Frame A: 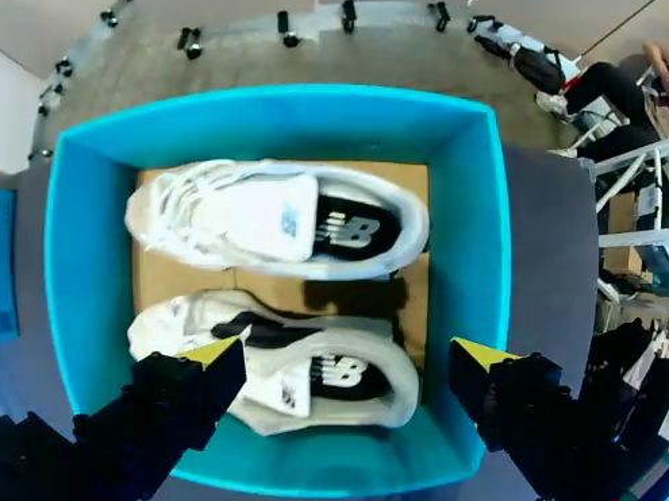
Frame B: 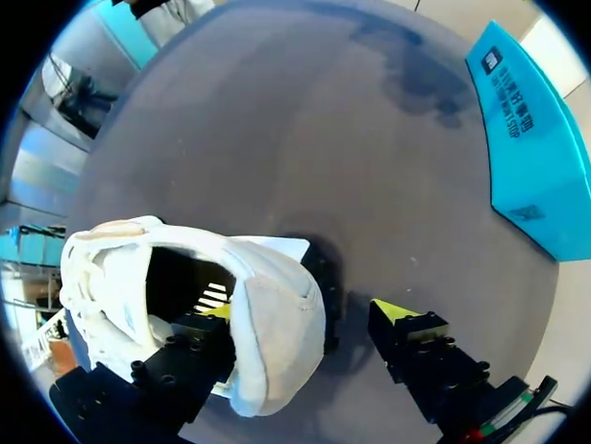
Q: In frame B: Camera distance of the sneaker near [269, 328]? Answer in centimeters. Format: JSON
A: {"result_cm": 5.4}
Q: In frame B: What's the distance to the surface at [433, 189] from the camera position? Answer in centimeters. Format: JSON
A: {"result_cm": 16.2}
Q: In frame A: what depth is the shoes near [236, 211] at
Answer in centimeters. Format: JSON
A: {"result_cm": 18.2}
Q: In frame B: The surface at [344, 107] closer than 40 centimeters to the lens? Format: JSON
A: {"result": true}
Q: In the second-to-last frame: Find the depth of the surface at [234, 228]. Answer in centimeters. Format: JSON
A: {"result_cm": 18.2}
